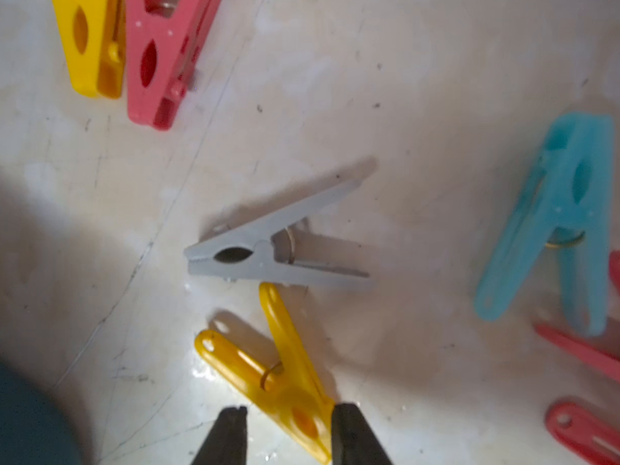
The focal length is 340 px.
For a viewer looking at a mirror reflection of this photo, which item sits on the left-hand side, the light blue clothespin located at 562,210 or the grey clothespin located at 236,254? Format: JSON Answer: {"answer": "the light blue clothespin"}
If the robot turned its wrist camera as little as possible so that the light blue clothespin located at 562,210 just slipped out of view, would it turn right or left? Format: JSON Answer: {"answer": "left"}
Which way should the wrist camera pan, right or left, to bring the red clothespin located at 168,29 to the middle of the image? Format: JSON Answer: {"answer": "left"}
